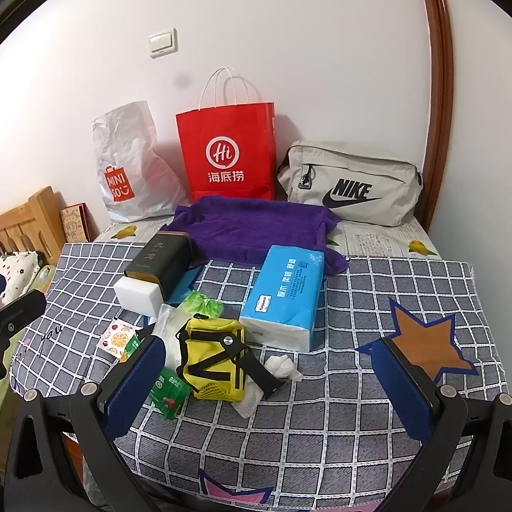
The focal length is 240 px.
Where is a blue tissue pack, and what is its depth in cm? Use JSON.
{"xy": [287, 295], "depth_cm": 30.6}
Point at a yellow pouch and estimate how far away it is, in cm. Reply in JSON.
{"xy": [212, 362], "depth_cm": 26.9}
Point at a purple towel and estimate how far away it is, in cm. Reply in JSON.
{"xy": [256, 228], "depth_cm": 54.2}
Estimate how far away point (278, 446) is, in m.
0.203
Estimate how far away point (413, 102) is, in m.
0.494
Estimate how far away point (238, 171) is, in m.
0.567
